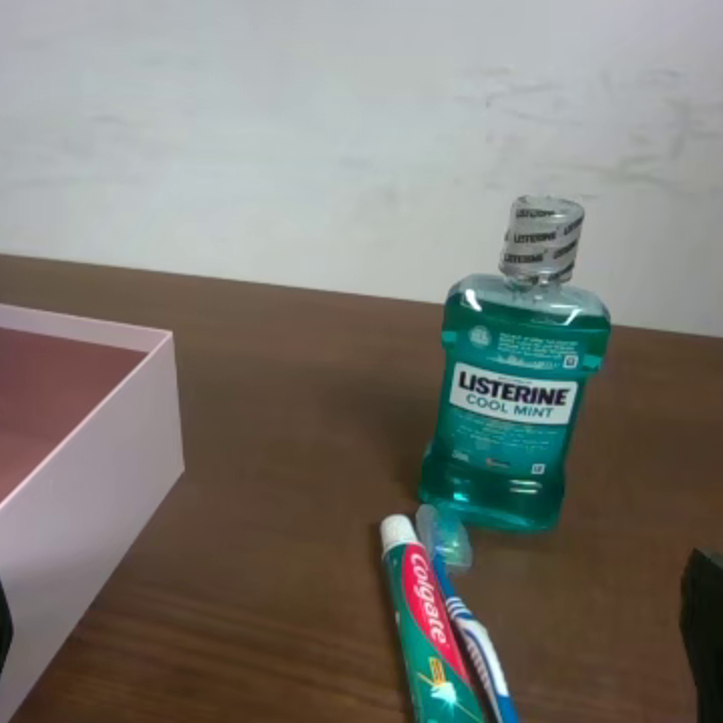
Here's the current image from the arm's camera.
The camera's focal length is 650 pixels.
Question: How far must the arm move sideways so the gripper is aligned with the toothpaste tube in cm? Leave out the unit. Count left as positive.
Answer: -4.3

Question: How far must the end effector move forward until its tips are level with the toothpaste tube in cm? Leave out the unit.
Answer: 10.8

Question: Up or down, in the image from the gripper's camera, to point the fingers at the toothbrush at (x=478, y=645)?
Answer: down

